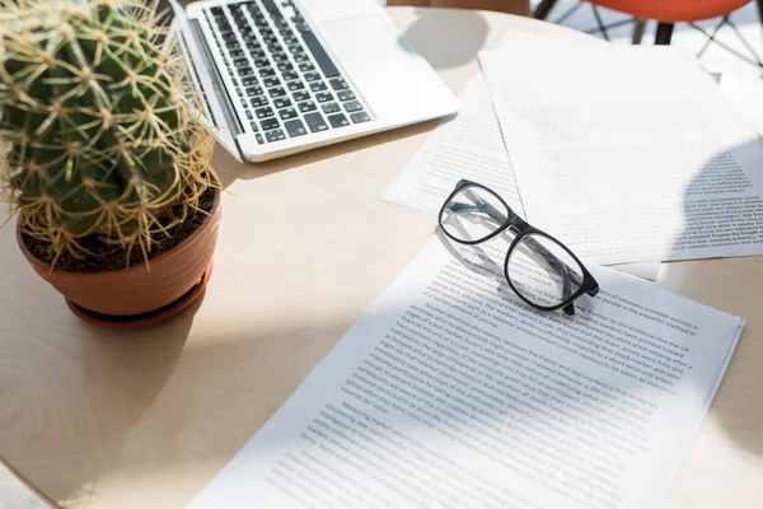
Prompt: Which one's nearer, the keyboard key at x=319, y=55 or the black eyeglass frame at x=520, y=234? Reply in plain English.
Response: The black eyeglass frame sits closer.

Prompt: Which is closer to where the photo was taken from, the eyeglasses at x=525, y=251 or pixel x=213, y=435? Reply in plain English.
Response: I'd say pixel x=213, y=435.

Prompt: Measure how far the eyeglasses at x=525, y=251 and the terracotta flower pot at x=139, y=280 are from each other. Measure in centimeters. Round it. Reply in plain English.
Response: Roughly 30 centimeters in a straight line.

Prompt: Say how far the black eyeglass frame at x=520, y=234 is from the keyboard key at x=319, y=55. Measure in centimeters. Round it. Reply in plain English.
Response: Around 29 centimeters.

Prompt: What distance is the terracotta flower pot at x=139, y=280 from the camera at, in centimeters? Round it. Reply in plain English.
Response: Around 71 centimeters.

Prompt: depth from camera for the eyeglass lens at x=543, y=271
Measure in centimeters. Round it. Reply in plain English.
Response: It's 79 centimeters away.

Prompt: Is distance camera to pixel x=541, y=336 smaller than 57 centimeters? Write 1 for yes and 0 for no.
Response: 0

